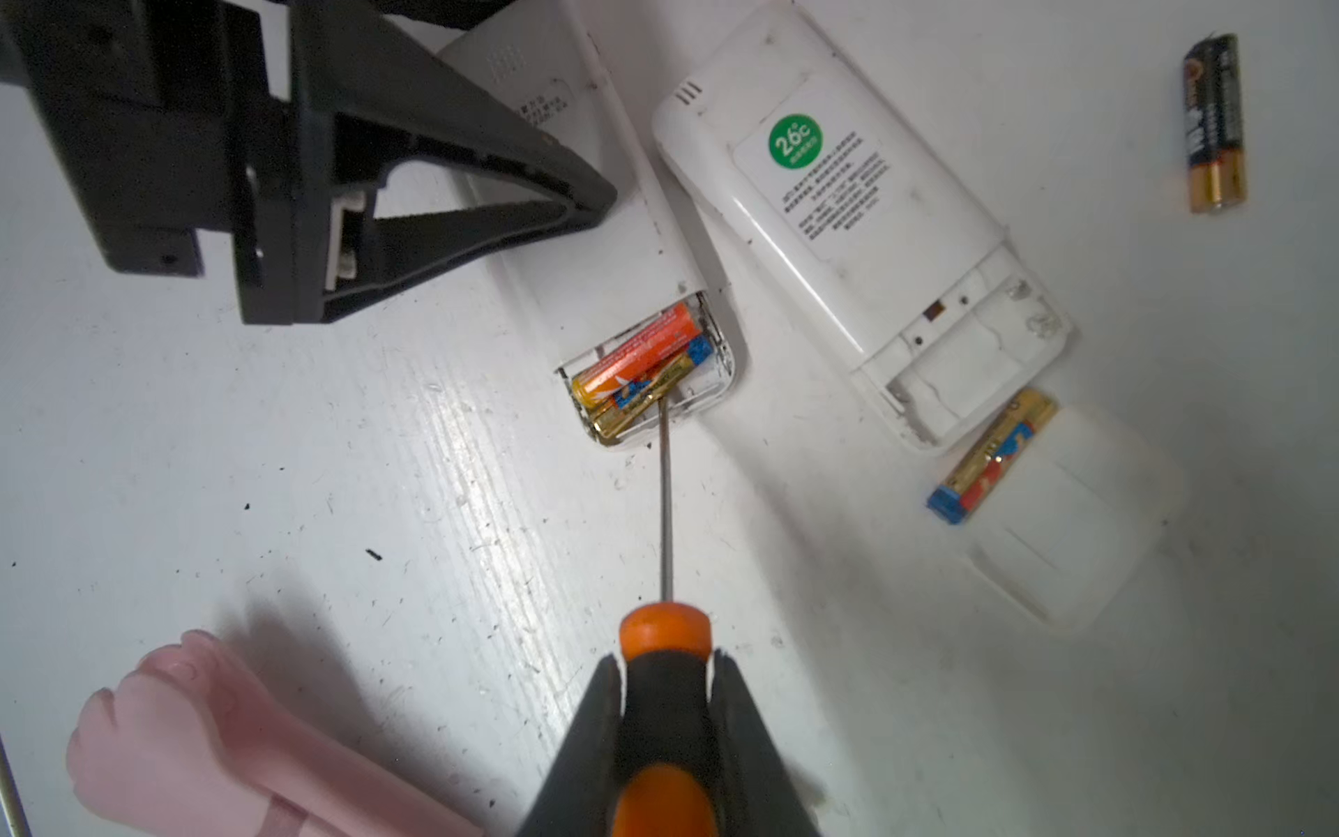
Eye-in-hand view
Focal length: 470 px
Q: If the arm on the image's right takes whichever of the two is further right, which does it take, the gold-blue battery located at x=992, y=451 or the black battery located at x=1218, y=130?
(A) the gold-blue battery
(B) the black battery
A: (B)
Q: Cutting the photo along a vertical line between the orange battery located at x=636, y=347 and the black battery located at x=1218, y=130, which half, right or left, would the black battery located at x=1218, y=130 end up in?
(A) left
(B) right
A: (B)
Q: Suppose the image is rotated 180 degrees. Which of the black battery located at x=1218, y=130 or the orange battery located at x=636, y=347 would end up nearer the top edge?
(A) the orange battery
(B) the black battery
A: (A)
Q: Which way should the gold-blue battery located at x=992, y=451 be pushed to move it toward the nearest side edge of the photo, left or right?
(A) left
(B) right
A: (B)
